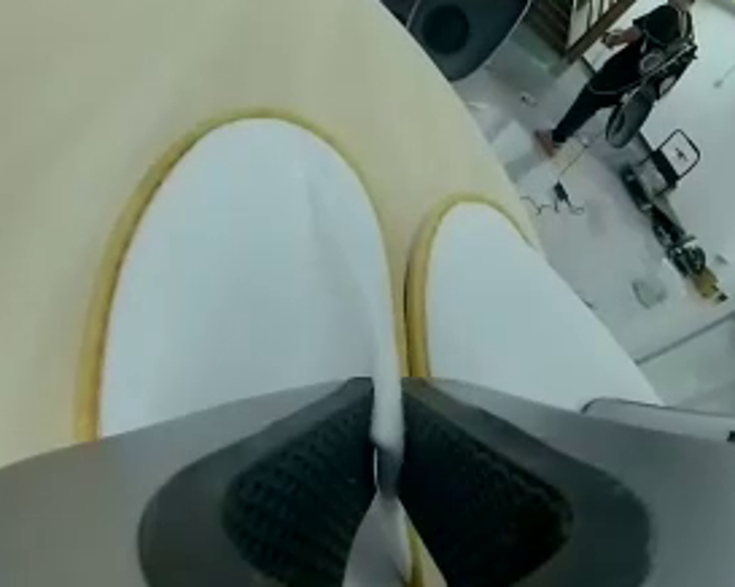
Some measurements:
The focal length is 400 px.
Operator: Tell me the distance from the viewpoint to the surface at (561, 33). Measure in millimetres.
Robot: From the viewpoint of this photo, the surface at (561, 33) is 4392 mm away.
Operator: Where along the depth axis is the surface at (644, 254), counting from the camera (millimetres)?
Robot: The surface at (644, 254) sits 3031 mm from the camera.
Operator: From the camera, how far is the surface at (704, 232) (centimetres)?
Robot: The estimated depth of the surface at (704, 232) from the camera is 365.8 cm.
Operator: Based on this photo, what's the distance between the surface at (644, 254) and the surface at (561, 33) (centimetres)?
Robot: As the crow flies, the surface at (644, 254) to the surface at (561, 33) is 347.3 cm.
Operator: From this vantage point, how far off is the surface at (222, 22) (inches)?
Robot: The surface at (222, 22) has a depth from the camera of 8.2 in.
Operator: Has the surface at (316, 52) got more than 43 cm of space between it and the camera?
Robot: No.
